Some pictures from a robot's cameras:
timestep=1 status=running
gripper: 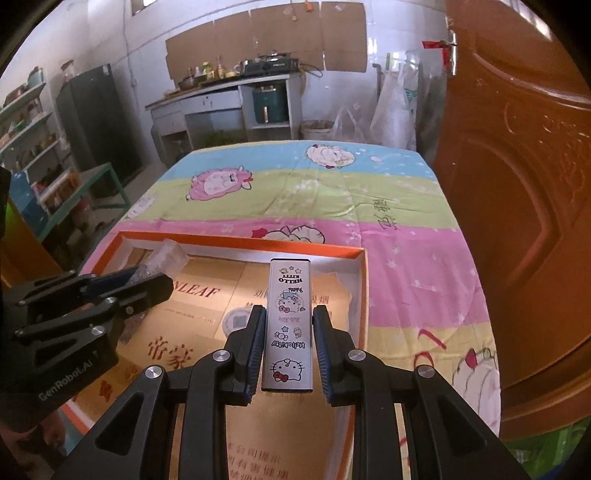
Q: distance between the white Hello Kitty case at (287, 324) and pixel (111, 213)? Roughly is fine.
207 centimetres
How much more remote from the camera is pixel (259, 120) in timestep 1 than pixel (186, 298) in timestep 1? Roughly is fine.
124 centimetres
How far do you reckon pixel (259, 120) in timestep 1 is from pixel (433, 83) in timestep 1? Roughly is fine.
123 centimetres
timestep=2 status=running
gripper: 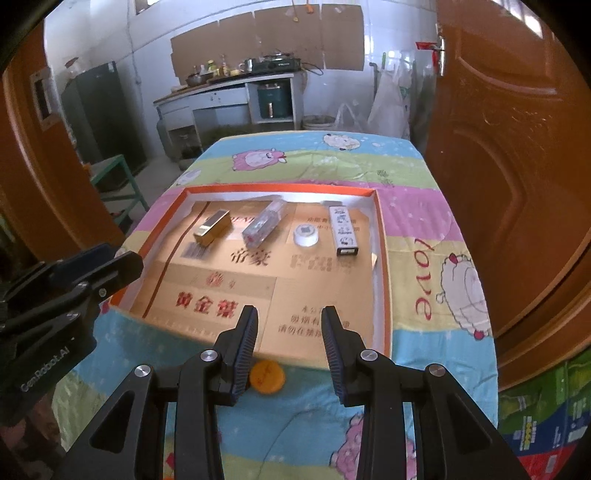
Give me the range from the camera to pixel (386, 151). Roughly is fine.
45 centimetres
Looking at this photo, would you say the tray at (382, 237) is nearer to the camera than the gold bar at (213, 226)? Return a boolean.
True
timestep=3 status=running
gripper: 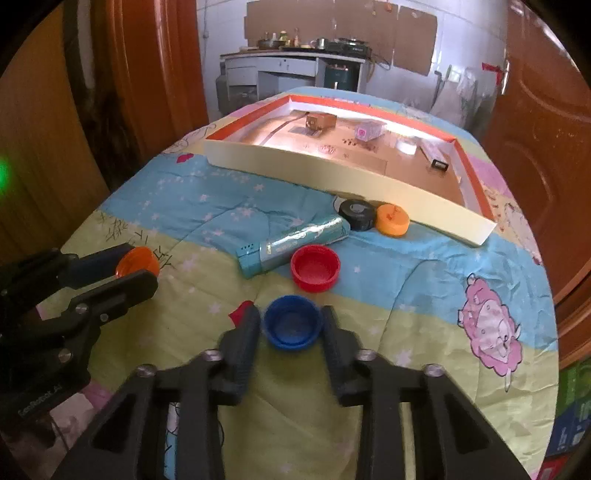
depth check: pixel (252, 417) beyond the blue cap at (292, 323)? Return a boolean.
False
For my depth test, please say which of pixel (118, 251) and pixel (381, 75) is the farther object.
Pixel (381, 75)
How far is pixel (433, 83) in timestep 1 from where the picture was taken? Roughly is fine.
87 centimetres
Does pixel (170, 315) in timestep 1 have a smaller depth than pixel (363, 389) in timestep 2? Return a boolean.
False
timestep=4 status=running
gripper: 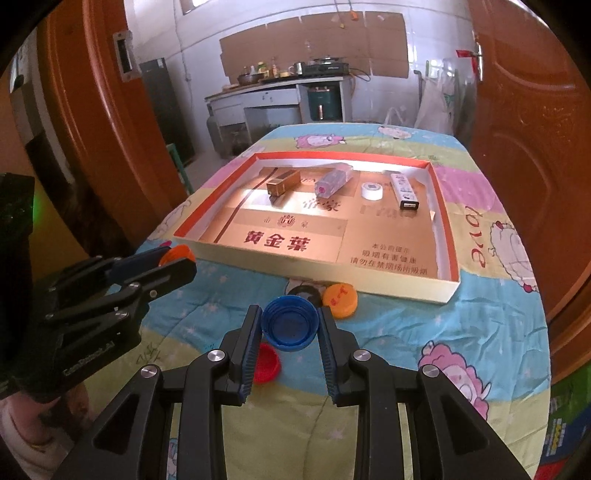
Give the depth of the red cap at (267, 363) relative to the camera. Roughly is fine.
15 centimetres
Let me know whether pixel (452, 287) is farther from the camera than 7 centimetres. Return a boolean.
True
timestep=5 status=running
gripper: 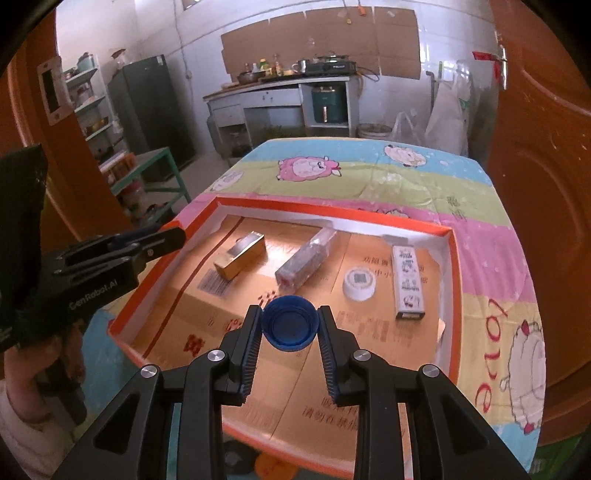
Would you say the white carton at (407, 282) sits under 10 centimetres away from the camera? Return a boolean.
False
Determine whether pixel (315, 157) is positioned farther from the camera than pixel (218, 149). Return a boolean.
False
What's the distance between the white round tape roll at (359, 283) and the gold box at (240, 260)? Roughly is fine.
12 centimetres
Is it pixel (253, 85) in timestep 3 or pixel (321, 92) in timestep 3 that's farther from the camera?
Pixel (253, 85) in timestep 3
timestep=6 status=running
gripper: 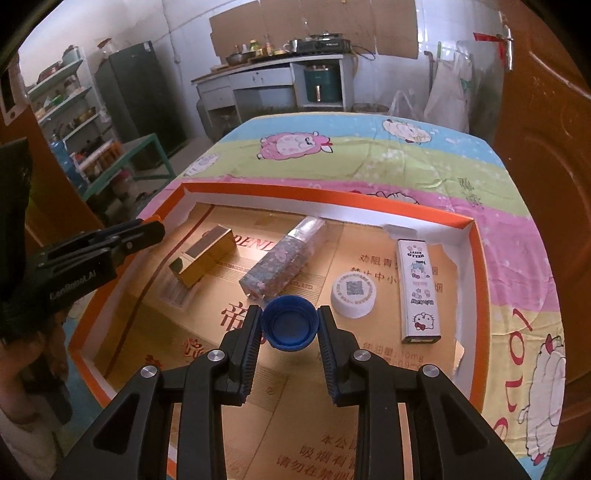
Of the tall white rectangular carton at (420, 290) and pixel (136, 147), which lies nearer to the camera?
The tall white rectangular carton at (420, 290)
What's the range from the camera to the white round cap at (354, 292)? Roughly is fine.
14 centimetres
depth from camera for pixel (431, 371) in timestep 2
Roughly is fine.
6 centimetres
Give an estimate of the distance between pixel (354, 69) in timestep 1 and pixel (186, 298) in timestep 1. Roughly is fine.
193 centimetres
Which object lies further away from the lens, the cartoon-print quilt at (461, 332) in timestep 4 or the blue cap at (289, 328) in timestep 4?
The cartoon-print quilt
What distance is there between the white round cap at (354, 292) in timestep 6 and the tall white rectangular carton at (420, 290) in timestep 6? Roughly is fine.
5 centimetres
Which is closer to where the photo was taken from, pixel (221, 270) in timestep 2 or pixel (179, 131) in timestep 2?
Pixel (221, 270) in timestep 2
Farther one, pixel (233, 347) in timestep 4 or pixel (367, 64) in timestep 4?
Pixel (367, 64) in timestep 4
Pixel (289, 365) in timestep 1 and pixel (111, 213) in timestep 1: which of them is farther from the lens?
Pixel (111, 213) in timestep 1
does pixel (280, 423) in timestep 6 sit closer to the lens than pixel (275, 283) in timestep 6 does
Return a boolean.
True
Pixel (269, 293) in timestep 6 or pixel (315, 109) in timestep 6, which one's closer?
Pixel (269, 293) in timestep 6
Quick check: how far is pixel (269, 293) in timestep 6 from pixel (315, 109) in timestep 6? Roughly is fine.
163 centimetres
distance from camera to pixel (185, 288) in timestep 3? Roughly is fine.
14 centimetres
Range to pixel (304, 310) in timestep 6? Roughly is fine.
12 centimetres
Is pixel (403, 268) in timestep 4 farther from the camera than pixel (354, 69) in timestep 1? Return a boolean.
False
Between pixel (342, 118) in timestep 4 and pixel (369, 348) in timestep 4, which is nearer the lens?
Pixel (369, 348) in timestep 4
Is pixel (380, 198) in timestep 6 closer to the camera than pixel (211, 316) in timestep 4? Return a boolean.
True
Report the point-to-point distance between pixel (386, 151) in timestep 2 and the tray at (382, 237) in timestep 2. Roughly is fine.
32 centimetres
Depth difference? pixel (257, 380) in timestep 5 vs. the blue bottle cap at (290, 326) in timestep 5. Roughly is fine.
4 centimetres
